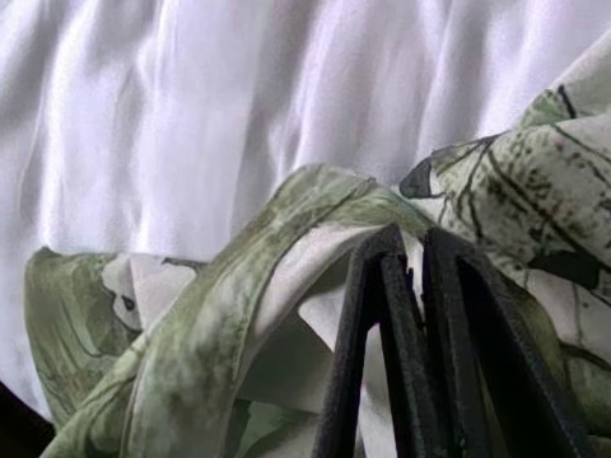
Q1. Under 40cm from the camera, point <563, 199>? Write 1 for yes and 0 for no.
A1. 1

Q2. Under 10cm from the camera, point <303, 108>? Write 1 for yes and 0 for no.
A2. 0

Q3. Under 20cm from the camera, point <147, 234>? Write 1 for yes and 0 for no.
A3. 0

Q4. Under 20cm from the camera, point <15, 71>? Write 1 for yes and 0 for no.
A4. 0

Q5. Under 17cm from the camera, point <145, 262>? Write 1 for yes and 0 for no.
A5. 0

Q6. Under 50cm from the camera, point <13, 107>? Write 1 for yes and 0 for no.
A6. 1

